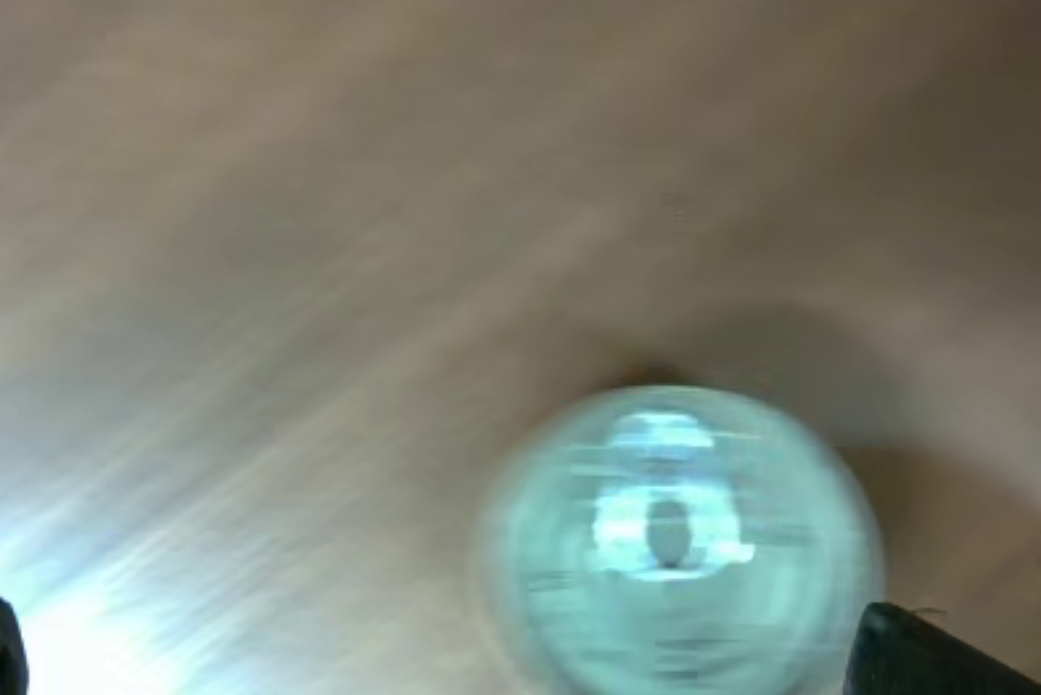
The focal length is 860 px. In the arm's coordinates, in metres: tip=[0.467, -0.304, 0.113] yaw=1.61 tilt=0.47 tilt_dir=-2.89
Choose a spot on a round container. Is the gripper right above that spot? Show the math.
Round container: at (677, 558)
Going straight down, the gripper lands at: (489, 485)
Offset right in the picture ≈ 0.045 m
Offset up in the picture ≈ -0.017 m
Picture right, in the arm's axes = (cos(yaw), sin(yaw)) = (cos(1.61), sin(1.61)) = (-0.039, 0.999)
Picture up, in the arm's axes = (-sin(yaw), cos(yaw)) = (-0.999, -0.039)
Move = offset right · picture right + offset up · picture up = 0.045 · (-0.039, 0.999) + (-0.017) · (-0.999, -0.039) = (0.015, 0.046) m
Goal = tip + move = (0.467, -0.304) + (0.015, 0.046) = (0.482, -0.258) m
Distance to move = √(0.015² + 0.046²) = 0.048 m
Lined up (within 0.02 m)? 0.048 ≥ 0.02, so no
